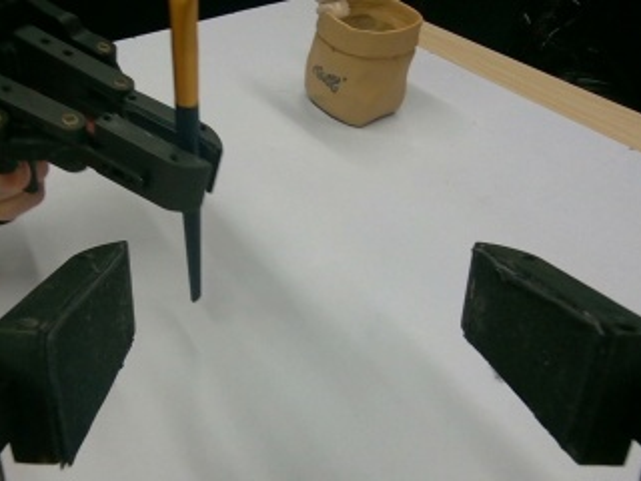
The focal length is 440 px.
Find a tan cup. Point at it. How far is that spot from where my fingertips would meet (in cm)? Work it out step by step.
Where the fingertips would meet: at (295, 265), depth ≈ 11.2 cm
Tan cup: at (363, 43), depth ≈ 30.0 cm
Ahead = object depth − fingertip depth = 30.0 − 11.2 = 18.8 cm
Right of the fingertips ≈ 6.2 cm
Down from the fingertips ≈ -14.2 cm
Total distance = √(ahead² + right² + down²) = √(18.8² + 6.2² + (-14.2)²) = 24.4 cm
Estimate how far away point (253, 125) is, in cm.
35.4
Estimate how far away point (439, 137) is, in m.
0.340
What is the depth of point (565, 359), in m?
0.067
